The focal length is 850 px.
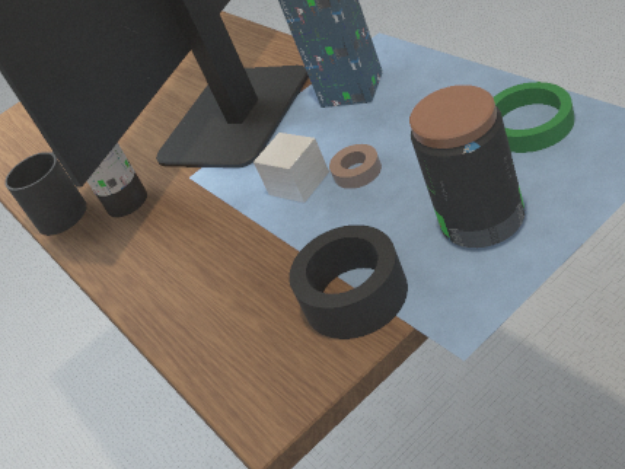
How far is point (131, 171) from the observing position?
111.4 centimetres

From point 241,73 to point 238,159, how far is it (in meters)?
0.134

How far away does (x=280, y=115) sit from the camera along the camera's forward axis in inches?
45.76

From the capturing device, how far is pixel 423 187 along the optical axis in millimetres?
975

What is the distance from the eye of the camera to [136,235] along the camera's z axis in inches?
42.93

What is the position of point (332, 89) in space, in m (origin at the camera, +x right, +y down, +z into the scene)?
(0.027, -0.194, 1.129)

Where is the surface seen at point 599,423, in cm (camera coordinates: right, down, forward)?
(57.4, 37.5, 175.3)

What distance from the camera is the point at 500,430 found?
1814 mm

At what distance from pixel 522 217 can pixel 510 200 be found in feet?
0.125

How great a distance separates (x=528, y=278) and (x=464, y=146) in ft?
0.484

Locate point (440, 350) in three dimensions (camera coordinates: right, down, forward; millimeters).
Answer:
(297, 266, 2007)

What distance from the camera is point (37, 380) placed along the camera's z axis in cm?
238.4

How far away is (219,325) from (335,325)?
5.90 inches

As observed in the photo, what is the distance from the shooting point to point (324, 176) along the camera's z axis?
104.4 cm

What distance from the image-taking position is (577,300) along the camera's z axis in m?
1.979

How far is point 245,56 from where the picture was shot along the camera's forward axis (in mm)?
1336

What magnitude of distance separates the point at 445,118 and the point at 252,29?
26.51 inches

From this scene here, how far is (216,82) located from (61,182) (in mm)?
246
